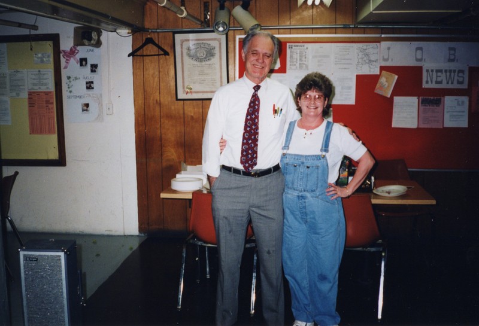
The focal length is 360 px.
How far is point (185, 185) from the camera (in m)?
2.939
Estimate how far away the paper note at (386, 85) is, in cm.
387.1
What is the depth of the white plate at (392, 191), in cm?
278.7
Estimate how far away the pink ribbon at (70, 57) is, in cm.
411.7
